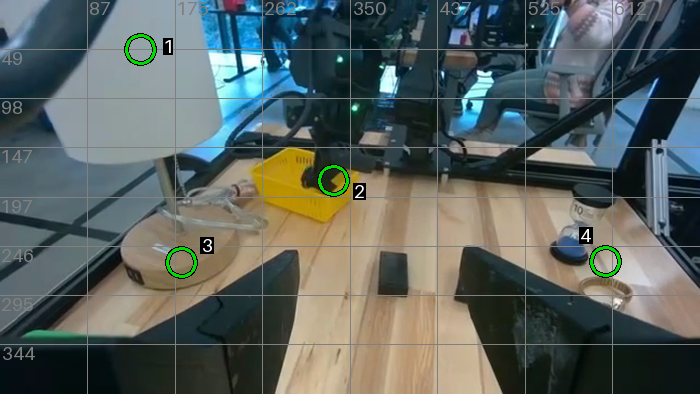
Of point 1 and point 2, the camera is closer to point 1.
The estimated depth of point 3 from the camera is 41.9 cm.
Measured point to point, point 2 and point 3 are 26.2 cm apart.
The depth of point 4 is 47.4 cm.
